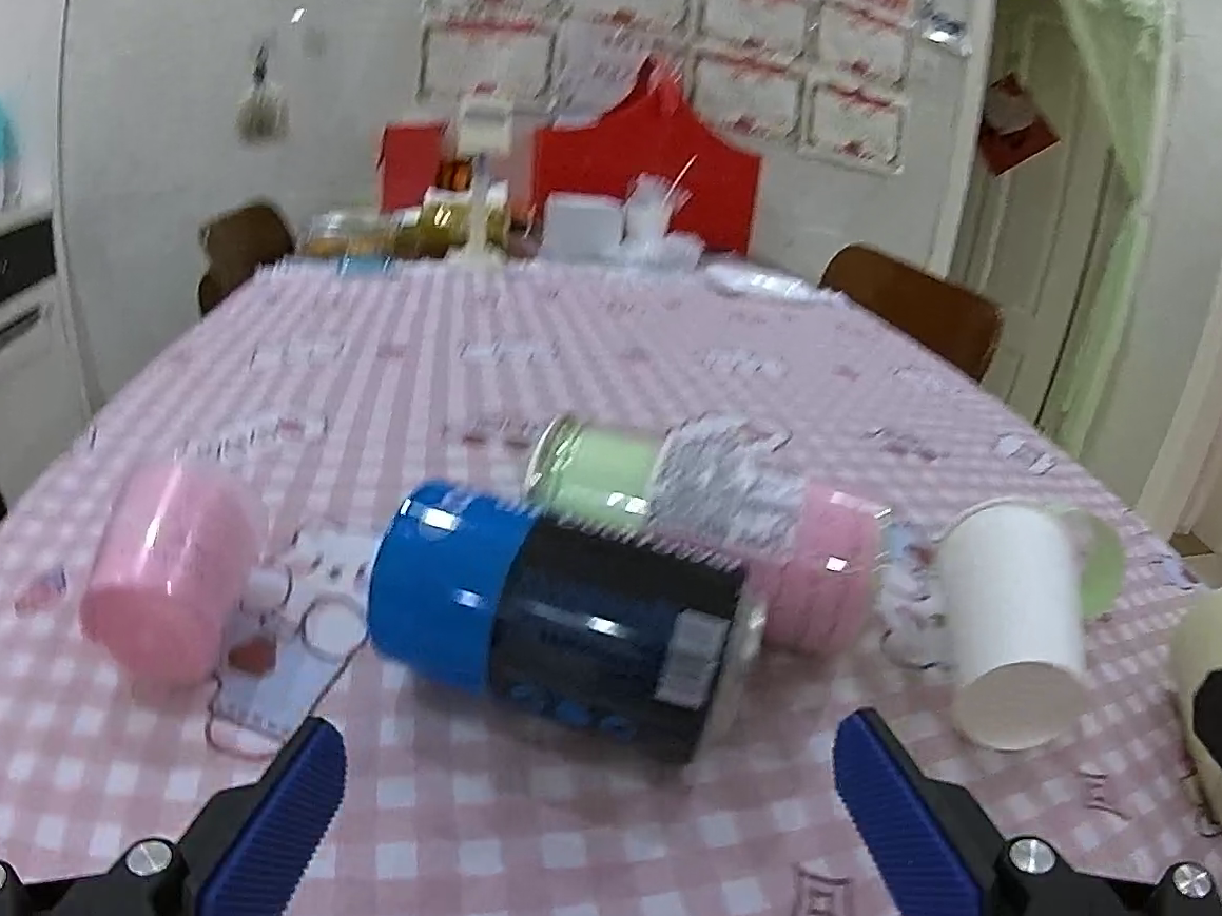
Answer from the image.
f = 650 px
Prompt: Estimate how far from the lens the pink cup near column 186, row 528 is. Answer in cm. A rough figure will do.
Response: The pink cup near column 186, row 528 sits about 20 cm away.

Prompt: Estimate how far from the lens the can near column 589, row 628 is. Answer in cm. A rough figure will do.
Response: The can near column 589, row 628 sits about 17 cm away.

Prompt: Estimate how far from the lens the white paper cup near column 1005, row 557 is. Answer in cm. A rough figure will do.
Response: The white paper cup near column 1005, row 557 sits about 22 cm away.

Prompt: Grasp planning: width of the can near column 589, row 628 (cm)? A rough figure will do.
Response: Around 6 cm, I'd say.

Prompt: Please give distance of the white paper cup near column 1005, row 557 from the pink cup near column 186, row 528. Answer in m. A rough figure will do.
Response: Just about 0.31 m.

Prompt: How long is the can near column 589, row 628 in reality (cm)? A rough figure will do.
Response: Approximately 11 cm.

